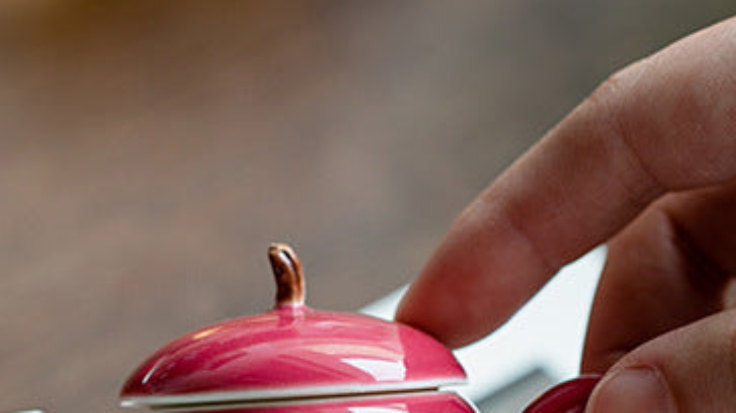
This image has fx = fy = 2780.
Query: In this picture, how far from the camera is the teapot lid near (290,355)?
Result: 395 millimeters.
